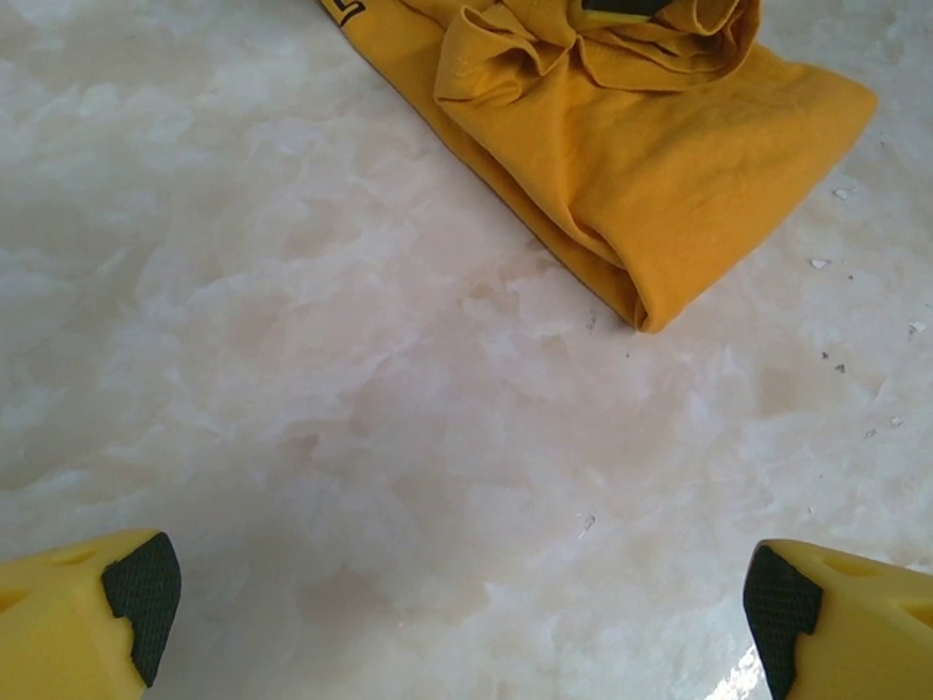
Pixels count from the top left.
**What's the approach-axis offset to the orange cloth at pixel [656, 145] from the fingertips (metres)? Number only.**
0.195

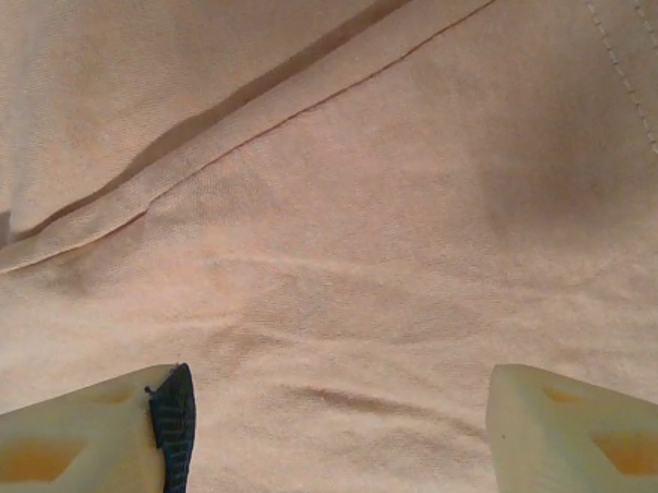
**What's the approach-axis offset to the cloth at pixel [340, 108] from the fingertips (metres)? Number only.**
0.044

